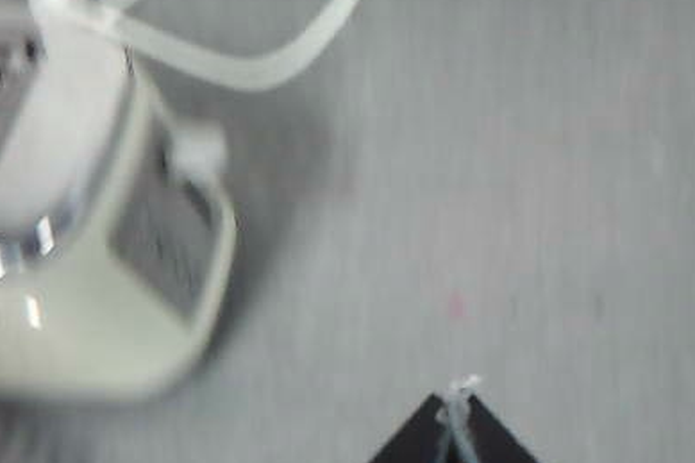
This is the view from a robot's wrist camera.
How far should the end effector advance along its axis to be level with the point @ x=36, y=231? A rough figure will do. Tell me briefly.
Roughly 205 mm.
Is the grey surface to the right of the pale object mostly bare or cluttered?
Mostly bare
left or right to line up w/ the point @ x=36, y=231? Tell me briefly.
Left, judging by the image.
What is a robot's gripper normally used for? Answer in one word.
Grasping
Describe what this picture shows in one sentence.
A blurry, cream-coloured object with a shiny metallic band and a pale cord-like strip near it sits at the left on a plain grey surface, with dark gripper tips at the bottom edge.
